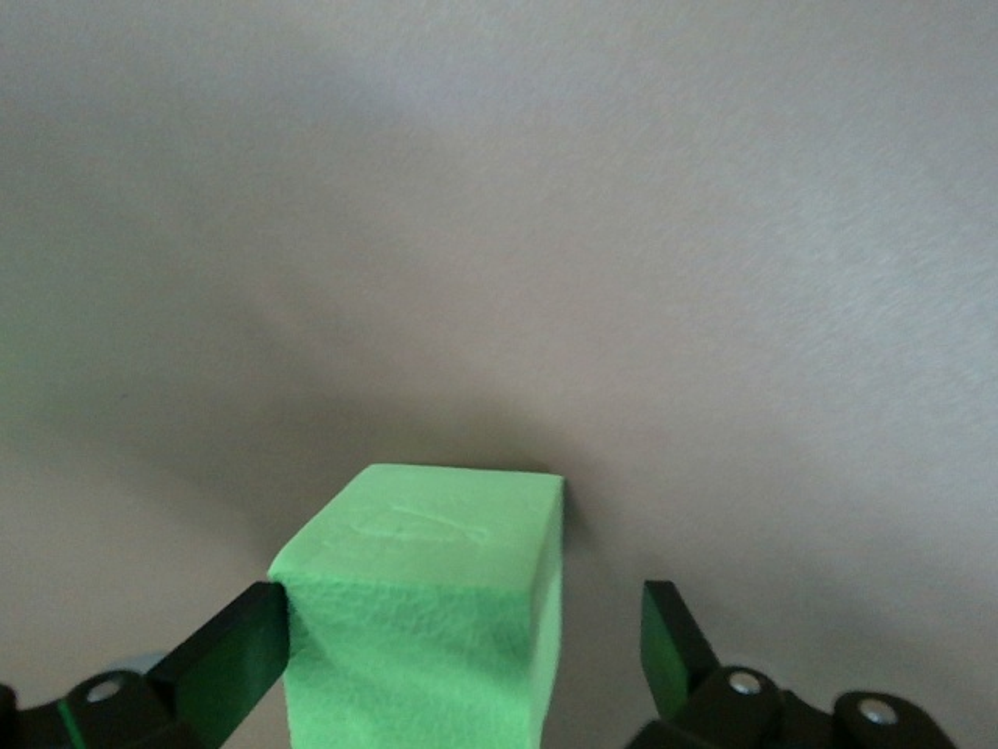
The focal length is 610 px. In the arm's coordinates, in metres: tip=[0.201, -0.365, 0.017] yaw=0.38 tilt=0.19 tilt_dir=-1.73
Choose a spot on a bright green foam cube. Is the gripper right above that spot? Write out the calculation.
Bright green foam cube: pixel (421, 581)
Where the gripper would land: (466, 609)
Offset right in the picture ≈ -0.004 m
Offset up in the picture ≈ 0.025 m
Picture right, in the arm's axes = (cos(yaw), sin(yaw)) = (cos(0.38), sin(0.38)) = (0.929, 0.371)
Picture up, in the arm's axes = (-sin(yaw), cos(yaw)) = (-0.371, 0.929)
Move = offset right × picture right + offset up × picture up = -0.004 × (0.929, 0.371) + 0.025 × (-0.371, 0.929) = (-0.013, 0.022) m
Target = tip + move = (0.201, -0.365) + (-0.013, 0.022) = (0.188, -0.343) m
Distance to move = √((-0.013)² + 0.022²) = 0.026 m
Lined up (within 0.02 m)? 0.026 ≥ 0.02, so no
